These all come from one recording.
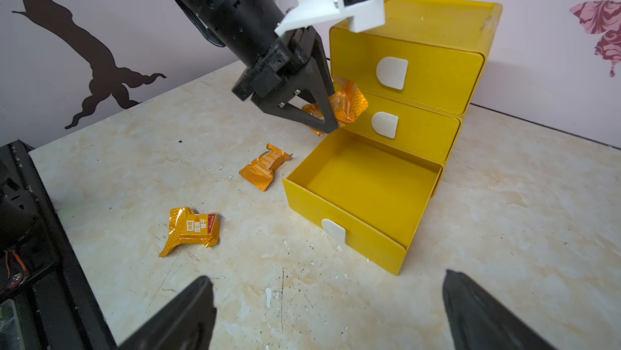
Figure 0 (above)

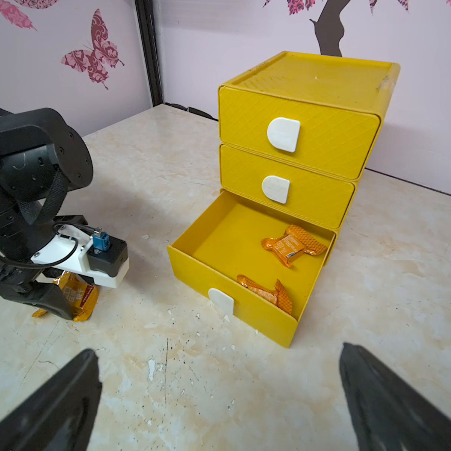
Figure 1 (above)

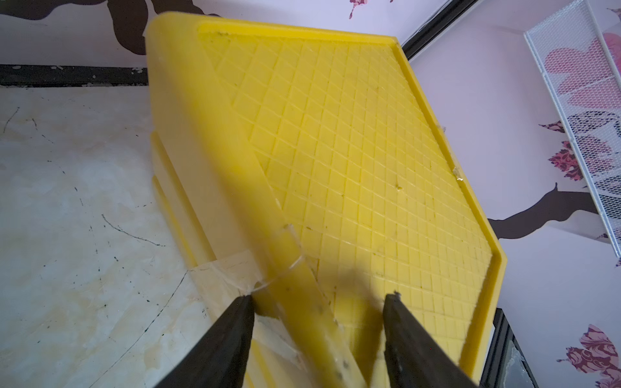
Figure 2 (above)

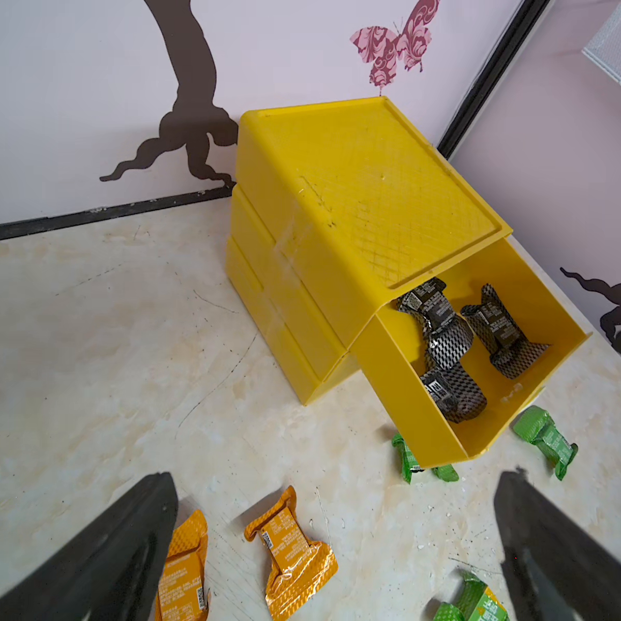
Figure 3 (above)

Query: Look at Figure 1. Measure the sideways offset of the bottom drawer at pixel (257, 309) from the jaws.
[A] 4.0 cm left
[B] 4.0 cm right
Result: [B] 4.0 cm right
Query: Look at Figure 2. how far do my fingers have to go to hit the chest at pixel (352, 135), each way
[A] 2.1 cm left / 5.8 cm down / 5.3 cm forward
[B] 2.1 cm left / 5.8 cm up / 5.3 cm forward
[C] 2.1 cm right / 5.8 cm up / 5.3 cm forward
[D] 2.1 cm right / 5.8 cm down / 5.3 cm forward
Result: [C] 2.1 cm right / 5.8 cm up / 5.3 cm forward
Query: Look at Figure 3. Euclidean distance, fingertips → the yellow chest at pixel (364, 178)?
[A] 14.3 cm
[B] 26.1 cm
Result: [B] 26.1 cm
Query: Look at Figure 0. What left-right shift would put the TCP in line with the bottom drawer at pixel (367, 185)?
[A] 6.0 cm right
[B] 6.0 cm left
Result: [A] 6.0 cm right
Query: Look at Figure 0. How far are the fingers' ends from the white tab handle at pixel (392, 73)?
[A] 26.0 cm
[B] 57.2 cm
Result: [A] 26.0 cm
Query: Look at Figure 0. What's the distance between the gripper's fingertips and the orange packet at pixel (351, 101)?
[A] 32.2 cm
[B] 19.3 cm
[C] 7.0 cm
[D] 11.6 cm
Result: [B] 19.3 cm
